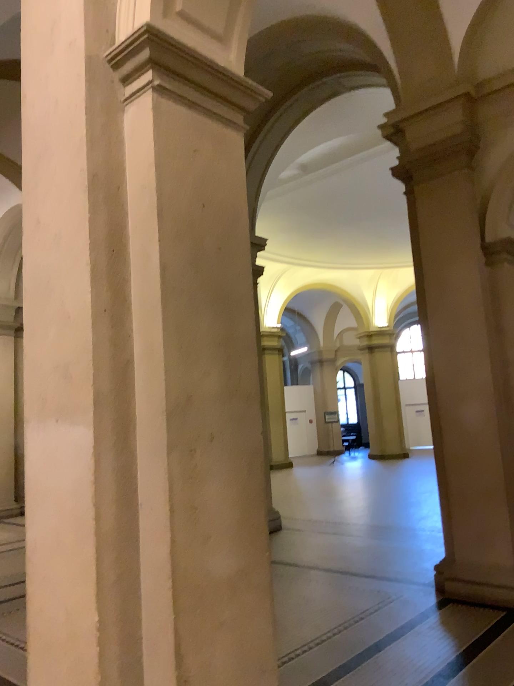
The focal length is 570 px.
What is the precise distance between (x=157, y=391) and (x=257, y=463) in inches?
21.4

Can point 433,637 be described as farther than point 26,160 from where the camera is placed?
Yes

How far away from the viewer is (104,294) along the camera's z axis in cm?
217

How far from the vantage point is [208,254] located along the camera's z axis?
7.77 feet

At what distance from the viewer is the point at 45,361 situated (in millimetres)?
2301

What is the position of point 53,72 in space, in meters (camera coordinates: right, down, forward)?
(-0.87, -1.13, 2.45)

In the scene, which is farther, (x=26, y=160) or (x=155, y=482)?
(x=26, y=160)

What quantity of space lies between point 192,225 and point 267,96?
839 mm

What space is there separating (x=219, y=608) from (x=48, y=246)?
1577 mm

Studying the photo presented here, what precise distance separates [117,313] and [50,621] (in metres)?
1.22

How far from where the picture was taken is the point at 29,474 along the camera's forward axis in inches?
89.5

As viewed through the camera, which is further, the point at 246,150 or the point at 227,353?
the point at 246,150

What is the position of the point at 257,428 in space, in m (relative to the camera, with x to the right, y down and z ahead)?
(0.00, 0.39, 2.40)

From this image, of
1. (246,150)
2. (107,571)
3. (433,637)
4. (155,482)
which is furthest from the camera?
(433,637)

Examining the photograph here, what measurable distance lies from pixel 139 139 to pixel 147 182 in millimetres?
183

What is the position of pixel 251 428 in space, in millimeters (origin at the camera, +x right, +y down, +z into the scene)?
(-18, 389, 2379)

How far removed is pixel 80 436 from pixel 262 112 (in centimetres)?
169

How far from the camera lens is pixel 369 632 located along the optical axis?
4.24 meters

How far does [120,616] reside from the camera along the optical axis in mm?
2037

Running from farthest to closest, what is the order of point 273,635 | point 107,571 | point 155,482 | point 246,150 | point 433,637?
1. point 433,637
2. point 246,150
3. point 273,635
4. point 155,482
5. point 107,571

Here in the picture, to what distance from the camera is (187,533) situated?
6.79ft

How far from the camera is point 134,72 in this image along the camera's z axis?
2.30 m

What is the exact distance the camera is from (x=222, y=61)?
2.53 meters
